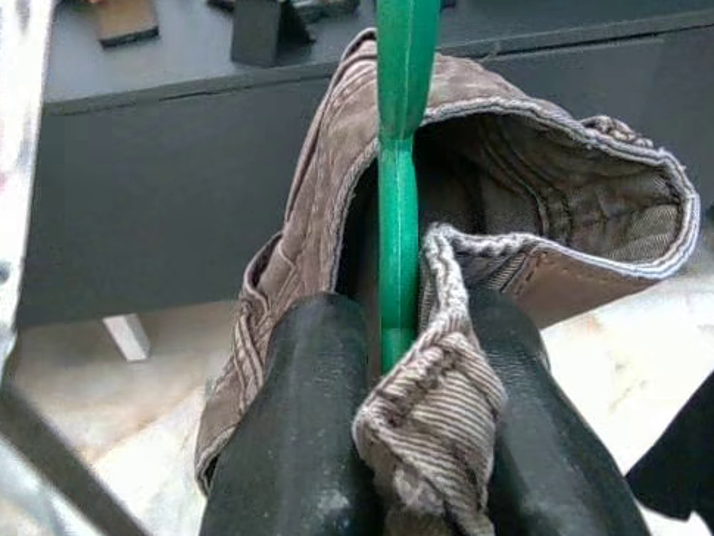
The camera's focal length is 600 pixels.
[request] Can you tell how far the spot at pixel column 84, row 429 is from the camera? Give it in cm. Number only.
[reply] 92.8
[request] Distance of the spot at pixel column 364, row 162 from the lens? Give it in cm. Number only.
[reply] 9.0
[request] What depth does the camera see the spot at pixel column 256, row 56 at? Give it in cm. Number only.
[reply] 60.6
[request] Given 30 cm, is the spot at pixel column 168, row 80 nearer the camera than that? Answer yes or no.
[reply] No.
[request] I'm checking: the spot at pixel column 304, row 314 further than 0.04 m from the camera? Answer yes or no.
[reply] Yes.
